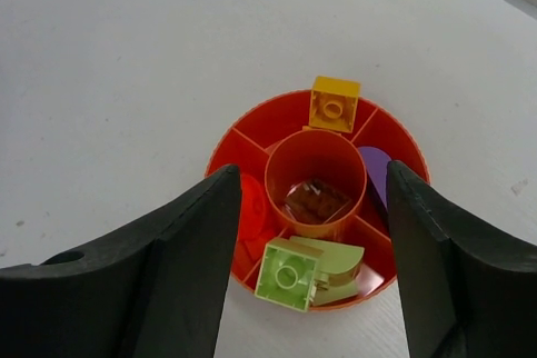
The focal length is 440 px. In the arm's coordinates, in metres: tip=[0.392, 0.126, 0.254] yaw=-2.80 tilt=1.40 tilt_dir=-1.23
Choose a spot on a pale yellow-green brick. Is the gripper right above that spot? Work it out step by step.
Pale yellow-green brick: at (288, 274)
Going straight down, the gripper lands at: (315, 252)
Error right in the picture ≈ -0.014 m
Error up in the picture ≈ -0.011 m
Picture right, in the arm's axes = (cos(yaw), sin(yaw)) = (cos(-2.80), sin(-2.80)) = (-0.942, -0.335)
Picture up, in the arm's axes = (-sin(yaw), cos(yaw)) = (0.335, -0.942)
Move = error right × picture right + error up × picture up = -0.014 × (-0.942, -0.335) + (-0.011) × (0.335, -0.942) = (0.010, 0.015) m
Goal = tip + move = (0.392, 0.126) + (0.010, 0.015) = (0.402, 0.141) m
Distance to move = √(0.010² + 0.015²) = 0.018 m
Lined up (within 0.02 m)? 0.018 < 0.02, so yes
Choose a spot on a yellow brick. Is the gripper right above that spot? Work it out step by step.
Yellow brick: at (335, 103)
Going straight down, the gripper lands at: (315, 252)
Error right in the picture ≈ 0.013 m
Error up in the picture ≈ 0.102 m
Picture right, in the arm's axes = (cos(yaw), sin(yaw)) = (cos(-2.80), sin(-2.80)) = (-0.942, -0.335)
Picture up, in the arm's axes = (-sin(yaw), cos(yaw)) = (0.335, -0.942)
Move = error right × picture right + error up × picture up = 0.013 × (-0.942, -0.335) + 0.102 × (0.335, -0.942) = (0.022, -0.100) m
Goal = tip + move = (0.392, 0.126) + (0.022, -0.100) = (0.414, 0.026) m
Distance to move = √(0.022² + (-0.100)²) = 0.102 m
Lined up (within 0.02 m)? 0.102 ≥ 0.02, so no
